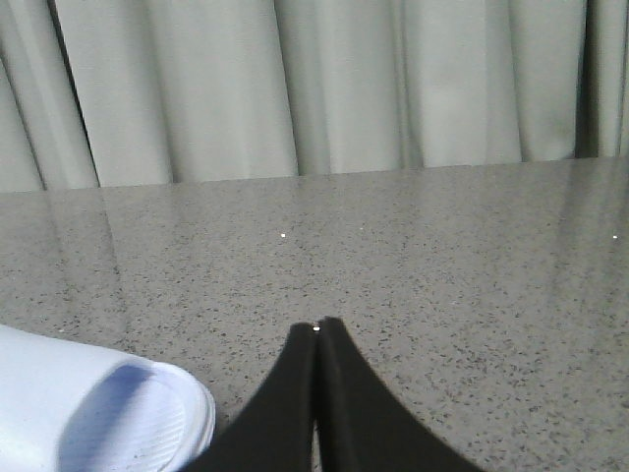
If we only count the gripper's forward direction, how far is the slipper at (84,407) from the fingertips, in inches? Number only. 2.3
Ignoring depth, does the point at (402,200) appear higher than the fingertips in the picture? yes
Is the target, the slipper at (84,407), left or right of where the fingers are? left
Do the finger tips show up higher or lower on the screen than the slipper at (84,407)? higher
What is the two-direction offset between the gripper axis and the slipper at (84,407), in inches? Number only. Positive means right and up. -3.7, -2.5
